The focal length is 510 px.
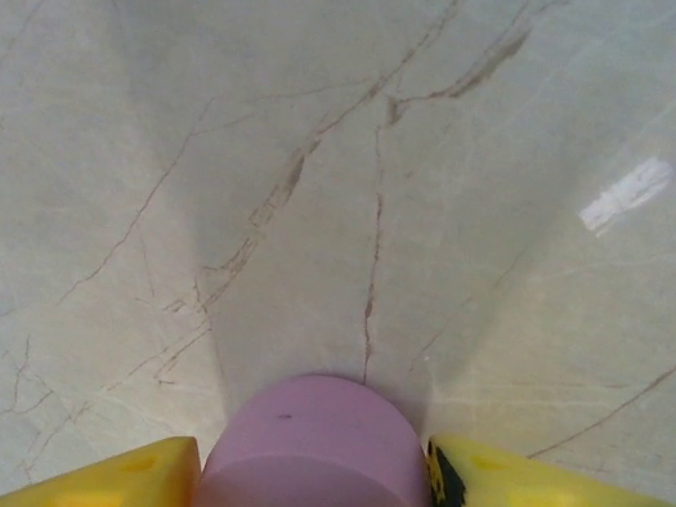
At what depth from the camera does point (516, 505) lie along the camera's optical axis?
6.7cm

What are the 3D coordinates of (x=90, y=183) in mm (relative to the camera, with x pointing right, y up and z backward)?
(-42, 12, -84)

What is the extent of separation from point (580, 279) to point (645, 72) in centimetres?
3.0

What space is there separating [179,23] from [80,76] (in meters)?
0.019

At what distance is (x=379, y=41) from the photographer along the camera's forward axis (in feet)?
0.232

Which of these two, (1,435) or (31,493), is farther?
(1,435)

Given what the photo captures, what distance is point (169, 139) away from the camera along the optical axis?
0.262 feet

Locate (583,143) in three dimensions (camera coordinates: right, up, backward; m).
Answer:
(0.034, 0.015, -0.073)

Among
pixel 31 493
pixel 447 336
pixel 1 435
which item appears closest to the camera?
pixel 31 493

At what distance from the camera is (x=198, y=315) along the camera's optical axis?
92mm

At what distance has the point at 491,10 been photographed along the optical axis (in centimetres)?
6.8

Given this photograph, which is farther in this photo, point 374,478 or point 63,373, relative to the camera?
point 63,373

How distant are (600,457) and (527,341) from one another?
1.12 inches

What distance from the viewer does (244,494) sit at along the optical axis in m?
0.075

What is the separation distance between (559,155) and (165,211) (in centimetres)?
6.2

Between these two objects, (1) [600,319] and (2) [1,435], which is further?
(2) [1,435]

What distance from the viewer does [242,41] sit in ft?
0.239

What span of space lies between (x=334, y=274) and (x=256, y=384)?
2.9cm

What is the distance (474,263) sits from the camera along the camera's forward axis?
3.21 inches

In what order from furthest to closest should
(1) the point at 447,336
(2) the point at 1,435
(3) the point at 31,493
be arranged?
(2) the point at 1,435, (1) the point at 447,336, (3) the point at 31,493

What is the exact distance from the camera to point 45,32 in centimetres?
7.6

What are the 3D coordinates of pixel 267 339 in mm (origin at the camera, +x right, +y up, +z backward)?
(-13, -16, -92)
